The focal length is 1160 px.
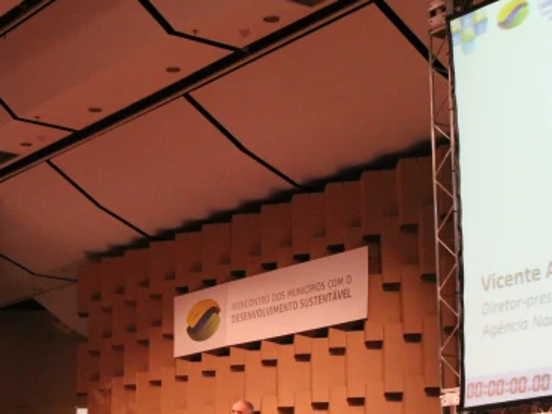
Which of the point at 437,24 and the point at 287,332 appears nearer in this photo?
the point at 437,24

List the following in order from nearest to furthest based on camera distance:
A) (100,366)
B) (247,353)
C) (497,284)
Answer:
(497,284) → (247,353) → (100,366)

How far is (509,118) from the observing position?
19.9 feet

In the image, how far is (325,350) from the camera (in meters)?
8.71

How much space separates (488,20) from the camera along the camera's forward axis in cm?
624

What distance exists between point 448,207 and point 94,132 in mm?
3074

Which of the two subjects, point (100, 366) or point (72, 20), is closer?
point (72, 20)

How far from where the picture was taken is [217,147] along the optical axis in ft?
29.5

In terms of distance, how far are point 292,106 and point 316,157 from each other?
0.62 metres

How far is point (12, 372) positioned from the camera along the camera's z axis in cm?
1442

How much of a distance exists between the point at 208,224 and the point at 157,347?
126cm

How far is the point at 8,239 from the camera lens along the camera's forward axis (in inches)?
461

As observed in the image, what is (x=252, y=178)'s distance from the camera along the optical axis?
930cm

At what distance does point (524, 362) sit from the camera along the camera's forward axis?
5.74 m

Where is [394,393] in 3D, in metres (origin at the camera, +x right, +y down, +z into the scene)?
(0.82, 1.31, 8.11)

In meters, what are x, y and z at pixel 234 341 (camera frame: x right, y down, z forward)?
(-0.34, 1.11, 9.52)

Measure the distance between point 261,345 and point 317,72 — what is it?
8.31 feet

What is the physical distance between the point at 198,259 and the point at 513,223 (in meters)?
4.72

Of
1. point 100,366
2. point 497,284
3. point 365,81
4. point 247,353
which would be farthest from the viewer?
point 100,366

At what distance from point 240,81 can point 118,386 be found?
385 centimetres

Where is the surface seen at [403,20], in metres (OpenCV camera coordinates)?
(0.77, -1.14, 7.19)

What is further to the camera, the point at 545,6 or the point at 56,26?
the point at 56,26

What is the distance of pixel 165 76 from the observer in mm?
8159
